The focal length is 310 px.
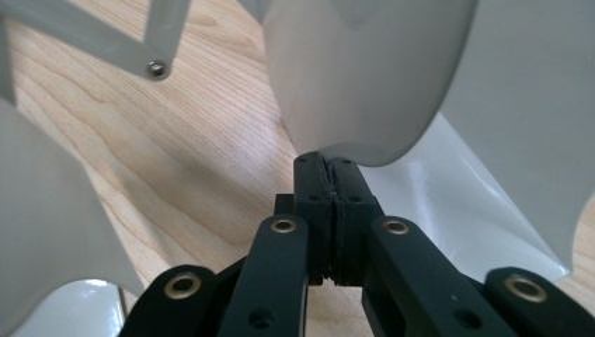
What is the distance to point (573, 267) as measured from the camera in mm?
136

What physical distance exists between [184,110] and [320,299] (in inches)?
5.07

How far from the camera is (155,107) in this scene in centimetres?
18.1

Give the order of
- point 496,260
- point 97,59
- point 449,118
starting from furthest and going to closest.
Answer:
point 97,59 > point 449,118 > point 496,260

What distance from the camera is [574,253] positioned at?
0.456ft

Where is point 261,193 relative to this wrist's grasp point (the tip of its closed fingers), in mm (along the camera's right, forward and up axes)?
(-27, 43, -4)

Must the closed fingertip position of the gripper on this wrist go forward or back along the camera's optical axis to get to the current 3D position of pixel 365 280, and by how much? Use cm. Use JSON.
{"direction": "back", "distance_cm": 3.3}

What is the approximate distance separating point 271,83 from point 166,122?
6.6 cm

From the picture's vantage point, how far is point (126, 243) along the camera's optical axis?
141 millimetres

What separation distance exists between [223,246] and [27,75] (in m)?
0.18

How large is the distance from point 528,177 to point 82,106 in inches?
9.98

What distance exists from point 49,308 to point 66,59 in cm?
16.4

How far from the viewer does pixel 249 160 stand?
164 millimetres

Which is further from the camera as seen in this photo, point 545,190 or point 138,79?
point 138,79

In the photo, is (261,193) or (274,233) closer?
(274,233)

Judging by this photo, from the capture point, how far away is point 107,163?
0.16 meters

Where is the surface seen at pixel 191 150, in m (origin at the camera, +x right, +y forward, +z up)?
(-0.057, 0.167, 0.010)

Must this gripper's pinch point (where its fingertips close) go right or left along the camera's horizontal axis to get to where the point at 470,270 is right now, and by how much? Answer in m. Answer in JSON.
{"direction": "right", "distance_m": 0.065}

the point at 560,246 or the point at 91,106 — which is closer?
the point at 560,246

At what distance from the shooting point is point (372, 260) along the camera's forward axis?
7.3cm

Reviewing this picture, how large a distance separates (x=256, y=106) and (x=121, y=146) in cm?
7.8

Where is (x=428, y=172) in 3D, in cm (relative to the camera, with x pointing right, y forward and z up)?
(7.1, 16.2, -0.1)

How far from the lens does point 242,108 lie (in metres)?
0.18

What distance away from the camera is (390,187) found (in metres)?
0.16

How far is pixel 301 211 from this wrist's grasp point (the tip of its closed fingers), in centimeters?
3.2

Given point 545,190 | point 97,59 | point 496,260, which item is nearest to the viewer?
point 496,260

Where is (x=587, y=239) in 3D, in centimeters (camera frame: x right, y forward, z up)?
(13.6, 14.2, -3.3)
